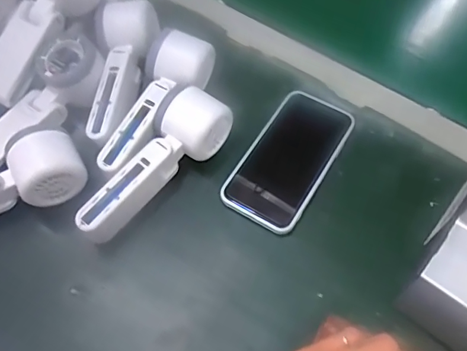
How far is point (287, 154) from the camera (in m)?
0.42
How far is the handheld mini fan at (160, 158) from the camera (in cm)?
40.3
